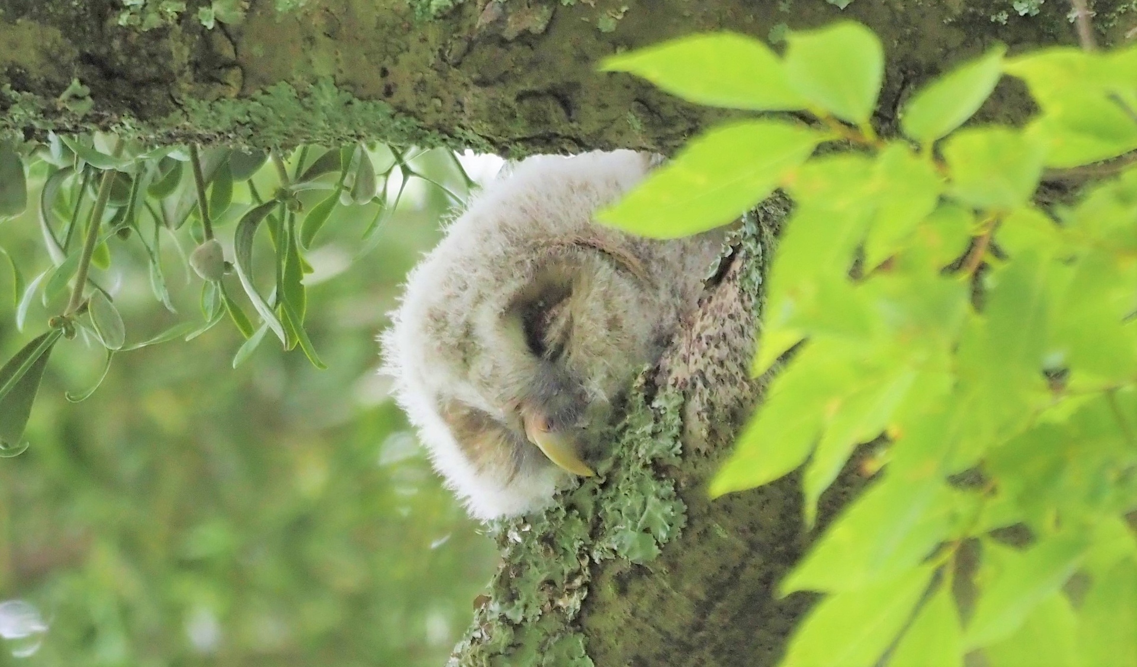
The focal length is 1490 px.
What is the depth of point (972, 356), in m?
0.206
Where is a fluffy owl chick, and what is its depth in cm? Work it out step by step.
Pixel: (536, 328)
Edges: (450, 485), (628, 150)
Size in the image = sqrt((628 - 450)^2 + (485 - 150)^2) = 379 px
Actual size ≈ 10.7 cm
Depth = focal length * actual size / size in the image = 1490 * 10.7 / 379 = 42.1 cm
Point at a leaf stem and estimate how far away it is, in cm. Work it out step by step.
Pixel: (91, 236)
Edges: (68, 316), (118, 140)
Size in the image = sqrt((118 - 68)^2 + (316 - 140)^2) = 183 px
Actual size ≈ 4.6 cm
Depth = focal length * actual size / size in the image = 1490 * 4.6 / 183 = 37.5 cm
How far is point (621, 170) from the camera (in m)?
0.437
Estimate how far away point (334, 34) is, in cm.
30.7
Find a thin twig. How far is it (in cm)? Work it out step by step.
Pixel: (200, 191)
Edges: (192, 144), (209, 239)
Size in the image = sqrt((209 - 192)^2 + (239 - 144)^2) = 97 px
Actual size ≈ 2.5 cm
Depth = focal length * actual size / size in the image = 1490 * 2.5 / 97 = 38.4 cm
